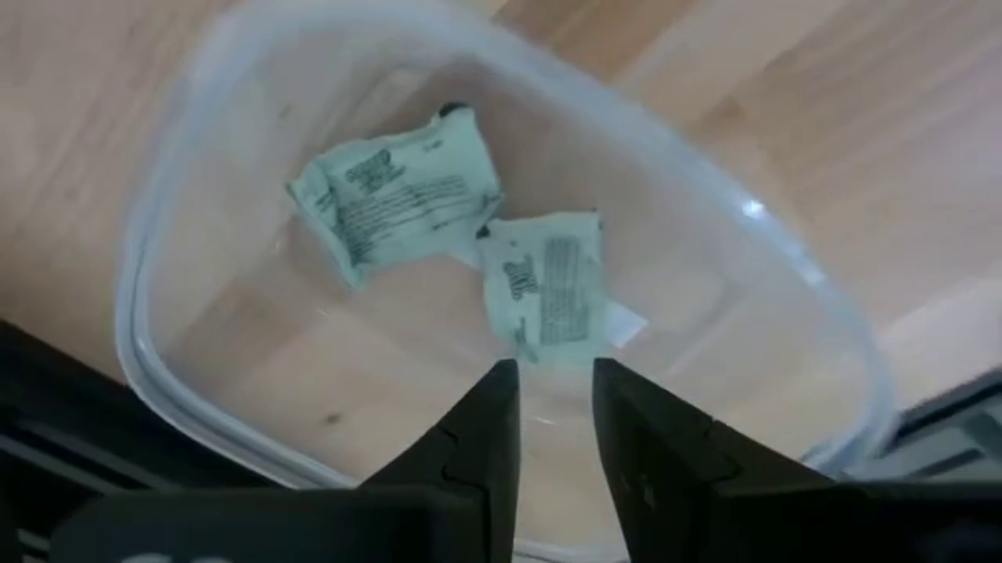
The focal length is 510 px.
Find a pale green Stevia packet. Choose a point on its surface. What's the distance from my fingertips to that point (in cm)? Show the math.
Where the fingertips would meet: at (552, 375), depth ≈ 11.0 cm
Pale green Stevia packet: at (398, 196), depth ≈ 11.1 cm
Ahead = object depth - fingertip depth = 11.1 - 11.0 = 0.1 cm
Right of the fingertips ≈ -3.4 cm
Down from the fingertips ≈ -3.9 cm
Distance = sqrt(ahead^2 + right^2 + down^2) = sqrt(0.1^2 + (-3.4)^2 + (-3.9)^2) = 5.2 cm
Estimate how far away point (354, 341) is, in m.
0.14
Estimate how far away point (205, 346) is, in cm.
13.9
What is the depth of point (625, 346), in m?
0.14
